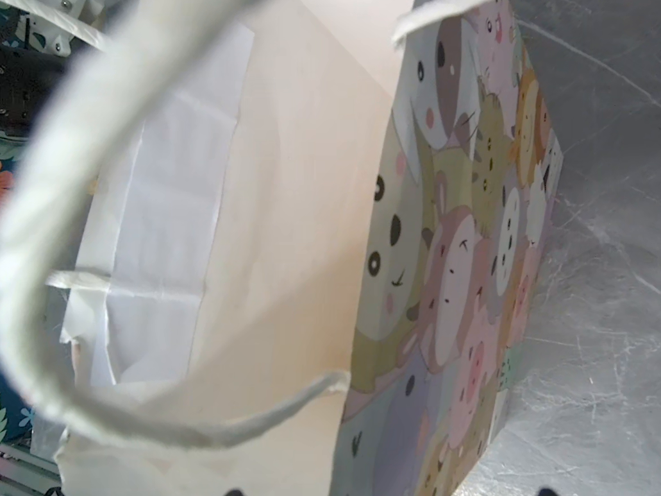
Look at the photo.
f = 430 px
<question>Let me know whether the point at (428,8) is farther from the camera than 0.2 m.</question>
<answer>No.</answer>
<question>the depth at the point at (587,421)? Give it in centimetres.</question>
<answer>It's roughly 28.7 cm from the lens.</answer>
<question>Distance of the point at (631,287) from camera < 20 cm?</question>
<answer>No.</answer>
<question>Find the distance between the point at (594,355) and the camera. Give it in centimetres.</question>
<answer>Somewhere near 29.1 cm.</answer>
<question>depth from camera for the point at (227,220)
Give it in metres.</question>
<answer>The camera is 0.210 m from the point at (227,220).</answer>
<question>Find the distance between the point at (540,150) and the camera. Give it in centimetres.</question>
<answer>About 25.4 cm from the camera.</answer>
